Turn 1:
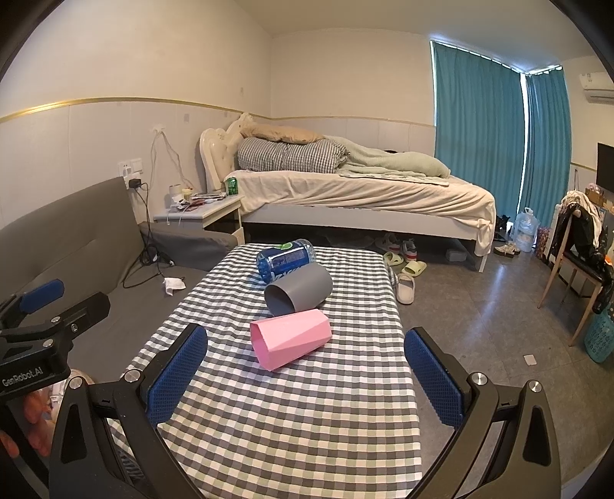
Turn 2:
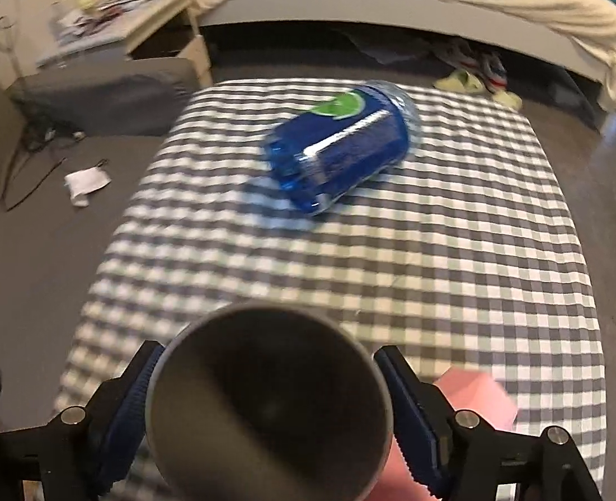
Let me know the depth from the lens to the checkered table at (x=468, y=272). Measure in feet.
That's 0.7 feet.
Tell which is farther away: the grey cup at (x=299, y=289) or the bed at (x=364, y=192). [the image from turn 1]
The bed.
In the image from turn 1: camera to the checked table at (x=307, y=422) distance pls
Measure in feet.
0.7 feet or so.
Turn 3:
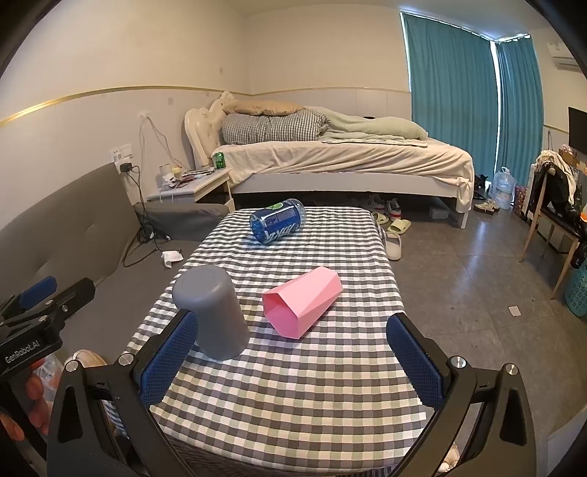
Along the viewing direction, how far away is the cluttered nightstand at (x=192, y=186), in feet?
Maybe 3.7 feet.
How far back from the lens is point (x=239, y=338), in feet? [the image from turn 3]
It's about 0.8 feet away.
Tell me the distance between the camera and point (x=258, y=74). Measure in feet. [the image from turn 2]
Roughly 4.2 feet from the viewpoint.
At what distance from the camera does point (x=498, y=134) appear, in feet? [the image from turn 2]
Estimated at 1.0 feet.
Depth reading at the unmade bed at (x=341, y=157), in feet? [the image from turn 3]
4.5 feet, roughly.
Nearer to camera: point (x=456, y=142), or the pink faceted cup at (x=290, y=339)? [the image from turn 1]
The pink faceted cup at (x=290, y=339) is closest.
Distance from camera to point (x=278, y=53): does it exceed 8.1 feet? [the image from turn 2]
no
